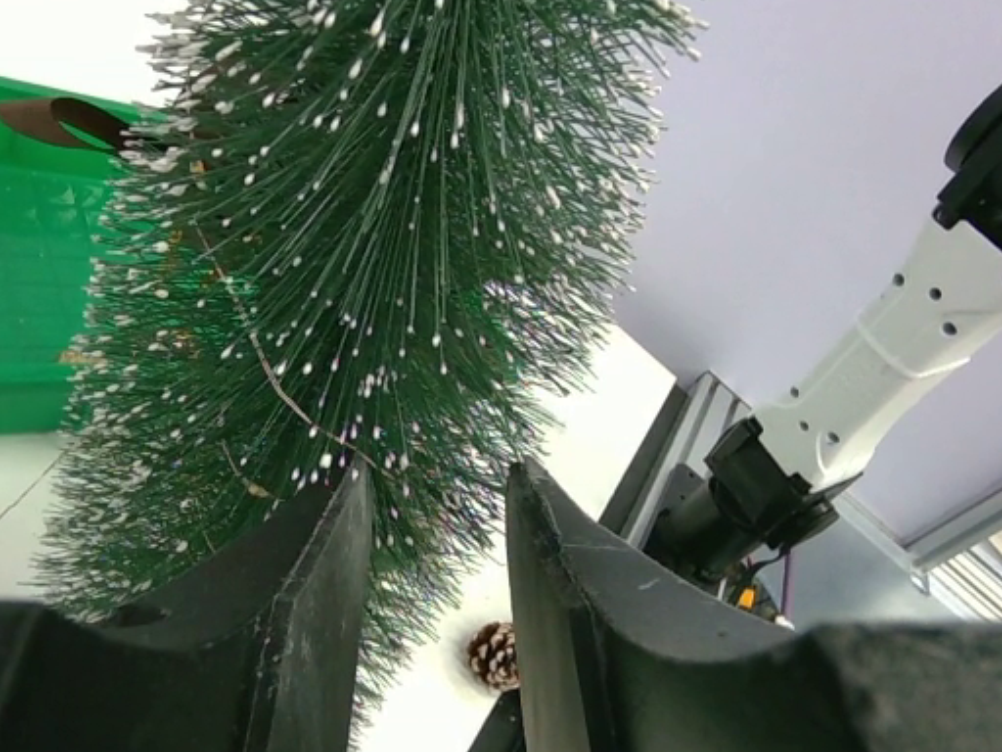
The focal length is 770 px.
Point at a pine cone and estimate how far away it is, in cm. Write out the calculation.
Location: (490, 653)
Edge pixels: (489, 625), (495, 687)
Size in pixels = sqrt((495 - 489)^2 + (687 - 625)^2) = 62 px
Real size: about 3.4 cm
Distance from the camera = focal length * real size / size in pixels = 770 * 3.4 / 62 = 42.2 cm
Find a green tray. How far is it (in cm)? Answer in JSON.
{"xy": [12, 202], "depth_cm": 49.2}
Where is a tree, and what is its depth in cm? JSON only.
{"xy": [364, 235], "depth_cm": 14.4}
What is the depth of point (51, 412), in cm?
37.9
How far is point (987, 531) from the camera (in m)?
0.779
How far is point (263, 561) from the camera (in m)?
0.091
